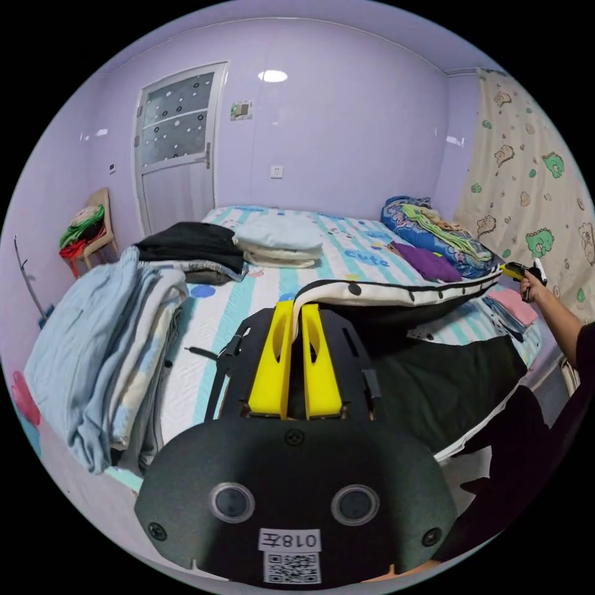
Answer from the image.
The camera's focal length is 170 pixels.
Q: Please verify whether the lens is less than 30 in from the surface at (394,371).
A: Yep
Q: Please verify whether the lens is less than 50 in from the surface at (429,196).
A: Nope
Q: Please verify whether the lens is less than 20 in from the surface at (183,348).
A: Yep
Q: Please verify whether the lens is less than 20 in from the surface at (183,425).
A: Yep
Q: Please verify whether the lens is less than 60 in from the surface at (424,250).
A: Yep
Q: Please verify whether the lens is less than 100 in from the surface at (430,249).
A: Yep
